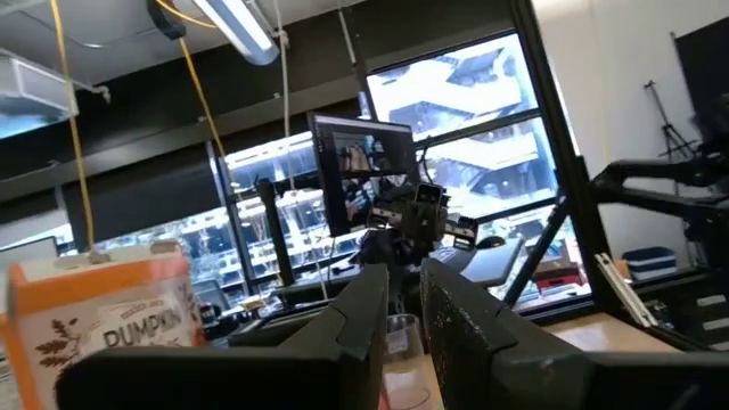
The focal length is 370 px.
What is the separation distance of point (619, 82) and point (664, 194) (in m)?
2.981

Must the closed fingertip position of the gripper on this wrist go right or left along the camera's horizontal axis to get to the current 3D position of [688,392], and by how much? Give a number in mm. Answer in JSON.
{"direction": "right", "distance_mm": 21}

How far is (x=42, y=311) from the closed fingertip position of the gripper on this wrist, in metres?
0.293

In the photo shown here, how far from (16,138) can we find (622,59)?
219.70 inches

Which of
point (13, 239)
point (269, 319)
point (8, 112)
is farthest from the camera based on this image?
point (13, 239)

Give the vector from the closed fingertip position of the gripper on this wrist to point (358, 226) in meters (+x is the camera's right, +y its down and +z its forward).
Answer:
(-0.039, 0.032, 0.995)

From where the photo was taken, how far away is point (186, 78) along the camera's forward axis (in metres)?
3.509

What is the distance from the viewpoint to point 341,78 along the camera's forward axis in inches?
134.41

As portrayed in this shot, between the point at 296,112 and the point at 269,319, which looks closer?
the point at 269,319

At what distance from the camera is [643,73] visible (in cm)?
300.8

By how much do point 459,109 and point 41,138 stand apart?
4013mm

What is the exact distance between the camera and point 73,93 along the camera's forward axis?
3397 millimetres

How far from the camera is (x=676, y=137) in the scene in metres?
2.965

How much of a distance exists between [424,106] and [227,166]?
196.9cm

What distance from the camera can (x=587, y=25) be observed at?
3.059 metres

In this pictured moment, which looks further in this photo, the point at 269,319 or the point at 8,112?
the point at 8,112

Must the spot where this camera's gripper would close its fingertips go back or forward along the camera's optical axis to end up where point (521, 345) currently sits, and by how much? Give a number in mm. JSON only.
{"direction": "back", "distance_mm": 51}

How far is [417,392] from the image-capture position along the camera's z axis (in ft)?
1.622

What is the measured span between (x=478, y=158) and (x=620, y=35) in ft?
4.911

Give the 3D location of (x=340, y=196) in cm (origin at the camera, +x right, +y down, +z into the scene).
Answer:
(-8.1, -3.7, 107.9)

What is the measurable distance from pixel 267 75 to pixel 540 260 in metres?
3.309

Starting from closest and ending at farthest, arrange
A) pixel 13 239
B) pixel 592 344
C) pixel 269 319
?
pixel 592 344 → pixel 269 319 → pixel 13 239

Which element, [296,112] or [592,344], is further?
[296,112]

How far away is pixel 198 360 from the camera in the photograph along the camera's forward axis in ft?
0.115

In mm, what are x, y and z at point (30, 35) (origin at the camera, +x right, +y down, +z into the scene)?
(-2661, -1366, 2884)

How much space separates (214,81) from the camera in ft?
11.452

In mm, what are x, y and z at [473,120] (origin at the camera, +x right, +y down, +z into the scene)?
(965, -814, 3371)
